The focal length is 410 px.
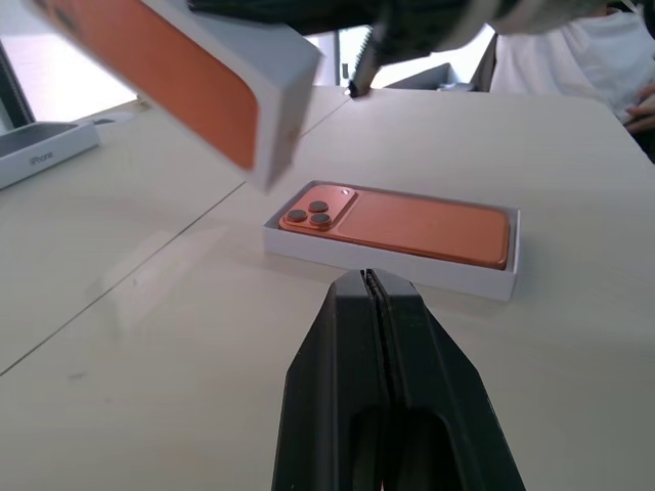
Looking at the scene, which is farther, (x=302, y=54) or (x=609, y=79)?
(x=609, y=79)

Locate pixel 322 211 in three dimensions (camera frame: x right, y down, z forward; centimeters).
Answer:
(-0.4, -2.7, 30.1)

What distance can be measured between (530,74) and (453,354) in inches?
44.90

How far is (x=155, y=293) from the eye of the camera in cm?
27.1

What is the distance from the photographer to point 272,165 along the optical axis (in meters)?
0.165

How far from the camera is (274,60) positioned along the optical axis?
0.146 metres

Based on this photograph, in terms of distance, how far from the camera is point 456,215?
296 mm

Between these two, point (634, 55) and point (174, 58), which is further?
point (634, 55)

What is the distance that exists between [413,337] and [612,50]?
1.170 metres

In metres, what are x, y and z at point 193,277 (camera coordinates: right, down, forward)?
(-0.096, 0.022, 0.286)

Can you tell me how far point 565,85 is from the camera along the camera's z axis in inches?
38.39

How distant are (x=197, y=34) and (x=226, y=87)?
20 millimetres

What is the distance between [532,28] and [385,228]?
0.142m

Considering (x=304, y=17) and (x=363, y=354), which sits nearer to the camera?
(x=363, y=354)

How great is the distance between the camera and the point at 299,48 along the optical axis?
0.509 ft

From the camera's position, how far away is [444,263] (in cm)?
24.8

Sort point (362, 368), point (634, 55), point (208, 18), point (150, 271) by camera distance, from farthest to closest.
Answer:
1. point (634, 55)
2. point (150, 271)
3. point (208, 18)
4. point (362, 368)

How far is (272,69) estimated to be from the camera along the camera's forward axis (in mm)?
144

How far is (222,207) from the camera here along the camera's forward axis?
0.377m

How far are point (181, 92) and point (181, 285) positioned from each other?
15.8 centimetres

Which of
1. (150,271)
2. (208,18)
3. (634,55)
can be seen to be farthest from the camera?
(634,55)

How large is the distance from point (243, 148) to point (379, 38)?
7.3 centimetres

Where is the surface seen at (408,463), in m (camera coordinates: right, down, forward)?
(0.012, 0.033, 0.061)
